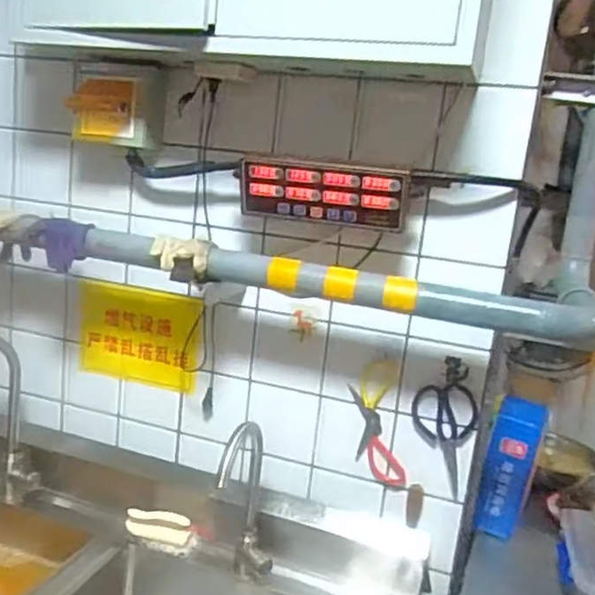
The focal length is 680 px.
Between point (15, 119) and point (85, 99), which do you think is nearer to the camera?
point (85, 99)

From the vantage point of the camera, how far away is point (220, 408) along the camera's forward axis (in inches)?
53.50

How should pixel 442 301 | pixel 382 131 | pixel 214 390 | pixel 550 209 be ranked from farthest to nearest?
pixel 550 209 > pixel 214 390 > pixel 382 131 > pixel 442 301

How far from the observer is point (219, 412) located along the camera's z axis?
1.36 m

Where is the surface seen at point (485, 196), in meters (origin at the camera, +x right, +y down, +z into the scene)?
(0.306, -0.164, 1.139)

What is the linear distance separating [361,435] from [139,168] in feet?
2.14

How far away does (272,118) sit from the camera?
1.23m

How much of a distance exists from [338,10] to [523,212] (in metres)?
0.46

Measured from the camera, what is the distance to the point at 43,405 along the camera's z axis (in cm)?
150.1

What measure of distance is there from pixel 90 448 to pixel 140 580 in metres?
0.30

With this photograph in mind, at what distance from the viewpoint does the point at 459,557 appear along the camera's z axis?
1.37 meters

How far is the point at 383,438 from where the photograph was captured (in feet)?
4.17

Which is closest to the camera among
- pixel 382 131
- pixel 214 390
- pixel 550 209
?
pixel 382 131

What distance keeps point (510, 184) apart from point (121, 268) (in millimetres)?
752

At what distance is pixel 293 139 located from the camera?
48.35 inches

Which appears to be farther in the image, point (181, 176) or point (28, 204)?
point (28, 204)

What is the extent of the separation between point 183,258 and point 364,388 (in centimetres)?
41.3

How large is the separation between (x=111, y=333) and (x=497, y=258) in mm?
772

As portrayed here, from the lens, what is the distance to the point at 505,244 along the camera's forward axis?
1144mm

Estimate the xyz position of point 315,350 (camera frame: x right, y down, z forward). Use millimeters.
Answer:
(32, 99, 1290)

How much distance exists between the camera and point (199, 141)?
1269 mm

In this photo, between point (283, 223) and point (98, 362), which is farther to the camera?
point (98, 362)

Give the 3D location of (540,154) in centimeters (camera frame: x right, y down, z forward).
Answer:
(60.7, -35.8, 175.7)
